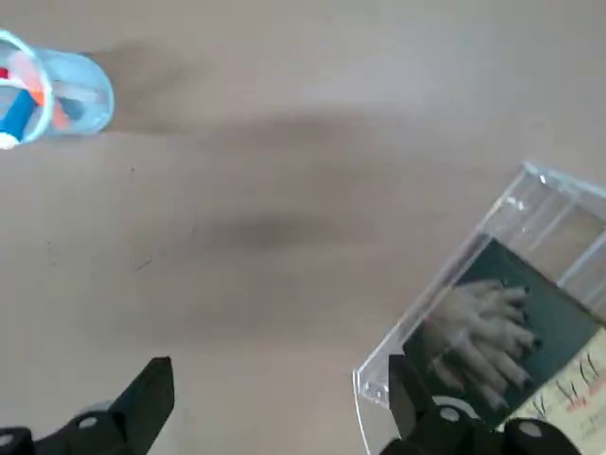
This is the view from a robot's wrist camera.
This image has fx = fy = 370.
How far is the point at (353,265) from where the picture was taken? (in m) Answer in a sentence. In this image, the depth of the point at (353,265) is roughly 0.418m.
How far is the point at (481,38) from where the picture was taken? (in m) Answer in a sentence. In this image, the depth of the point at (481,38) is roughly 0.335m.
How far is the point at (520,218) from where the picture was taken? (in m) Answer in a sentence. In this image, the depth of the point at (520,218) is roughly 0.381m.
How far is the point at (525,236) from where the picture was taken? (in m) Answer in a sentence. In this image, the depth of the point at (525,236) is roughly 0.386m.
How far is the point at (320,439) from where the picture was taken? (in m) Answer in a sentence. In this image, the depth of the point at (320,439) is roughly 0.502m.
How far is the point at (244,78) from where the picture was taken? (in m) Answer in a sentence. In this image, the depth of the point at (244,78) is roughly 0.369m.
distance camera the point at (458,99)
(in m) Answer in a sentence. The image puts the point at (458,99) at a depth of 0.353m.
